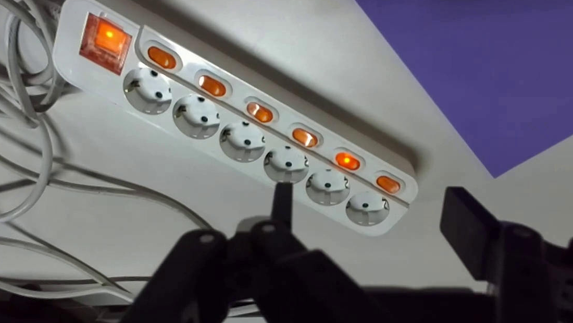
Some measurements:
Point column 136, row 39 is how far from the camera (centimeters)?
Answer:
28.6 cm
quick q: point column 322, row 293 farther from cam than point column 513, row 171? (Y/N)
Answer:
N
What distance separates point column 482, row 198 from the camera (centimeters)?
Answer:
36.7 cm
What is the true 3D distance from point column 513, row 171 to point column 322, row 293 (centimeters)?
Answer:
33.3 cm
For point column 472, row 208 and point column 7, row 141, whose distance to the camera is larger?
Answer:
point column 7, row 141
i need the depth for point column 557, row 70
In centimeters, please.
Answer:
29.5 cm
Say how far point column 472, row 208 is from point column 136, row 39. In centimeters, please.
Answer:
25.6 cm
